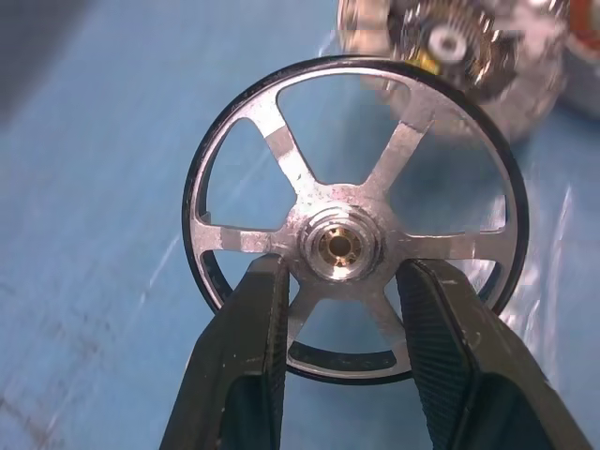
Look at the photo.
- How far would I have to move to get from the spot at pixel <369, 417> to the spot at pixel <478, 47> in a straight line in cm? A rough figure will do.
- 14 cm
- Locate the hub with one point.
- <349, 246>
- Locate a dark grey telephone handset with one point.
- I can't answer that: there isn't a dark grey telephone handset in the photo.
- How far into the scene is the spot at pixel <317, 222>, counting from the camera in cm? A rough figure will do.
- 9 cm
